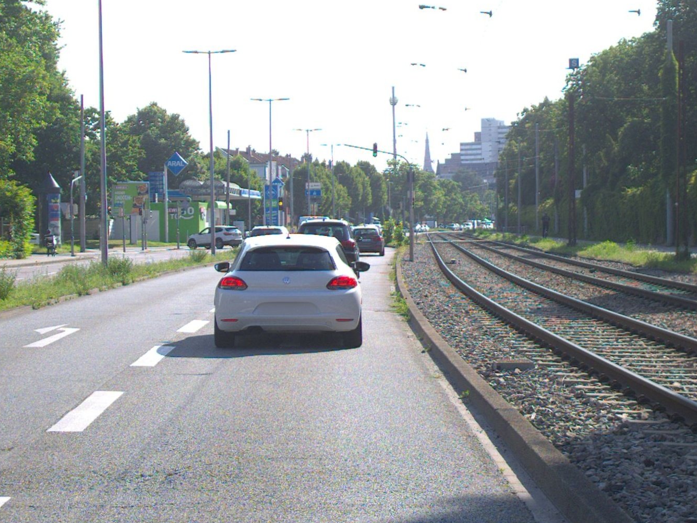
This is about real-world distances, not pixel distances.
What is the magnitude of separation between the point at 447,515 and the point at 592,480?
1.04m

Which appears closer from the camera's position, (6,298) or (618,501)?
(618,501)

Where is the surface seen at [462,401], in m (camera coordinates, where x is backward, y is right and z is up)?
(-15.91, 1.01, -1.23)

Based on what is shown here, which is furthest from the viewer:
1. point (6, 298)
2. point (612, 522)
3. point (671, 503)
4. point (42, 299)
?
point (42, 299)

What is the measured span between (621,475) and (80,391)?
25.0 ft

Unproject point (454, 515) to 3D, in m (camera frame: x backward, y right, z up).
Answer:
(-9.61, 0.57, -1.35)

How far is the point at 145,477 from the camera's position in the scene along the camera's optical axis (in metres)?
10.9

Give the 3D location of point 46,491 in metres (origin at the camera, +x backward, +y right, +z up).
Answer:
(-10.29, -1.74, -1.31)

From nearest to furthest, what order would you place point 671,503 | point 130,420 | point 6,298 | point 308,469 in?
point 671,503
point 308,469
point 130,420
point 6,298

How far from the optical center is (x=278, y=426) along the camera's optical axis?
538 inches

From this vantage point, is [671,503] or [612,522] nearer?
[612,522]

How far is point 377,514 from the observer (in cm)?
962

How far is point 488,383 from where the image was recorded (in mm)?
16081

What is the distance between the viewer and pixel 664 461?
10976mm

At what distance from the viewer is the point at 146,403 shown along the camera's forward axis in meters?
15.6

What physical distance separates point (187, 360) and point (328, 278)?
6.17ft

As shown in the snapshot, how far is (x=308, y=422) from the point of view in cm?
1393

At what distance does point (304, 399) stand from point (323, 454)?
12.8 ft

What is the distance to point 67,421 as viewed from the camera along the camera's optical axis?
1393 cm

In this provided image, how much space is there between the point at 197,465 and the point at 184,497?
55.8 inches

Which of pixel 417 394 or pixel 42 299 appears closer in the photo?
pixel 417 394

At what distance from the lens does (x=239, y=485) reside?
10.6m

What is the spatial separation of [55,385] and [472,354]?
546 cm
